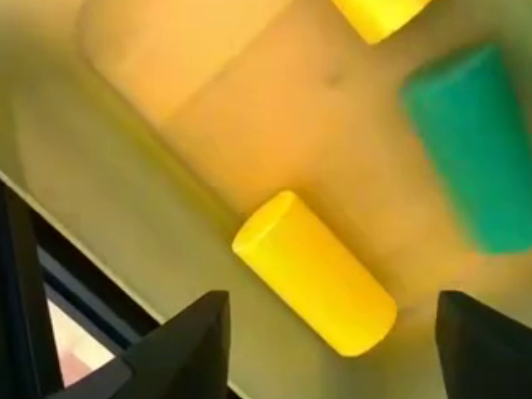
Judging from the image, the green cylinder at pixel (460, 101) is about 6.6 cm long.
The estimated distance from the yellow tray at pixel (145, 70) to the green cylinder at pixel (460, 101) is 10.8 cm.
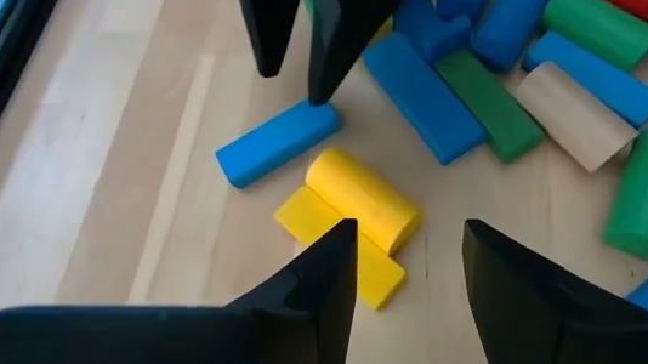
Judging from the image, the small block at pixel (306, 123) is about 7.5 cm long.
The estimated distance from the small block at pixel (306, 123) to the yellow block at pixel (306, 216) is 6.0 cm.
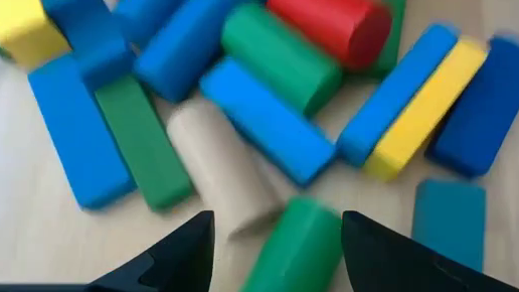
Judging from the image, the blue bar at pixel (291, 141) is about 7.6 cm long.
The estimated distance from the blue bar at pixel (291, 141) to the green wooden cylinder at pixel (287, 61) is 3.8 cm.
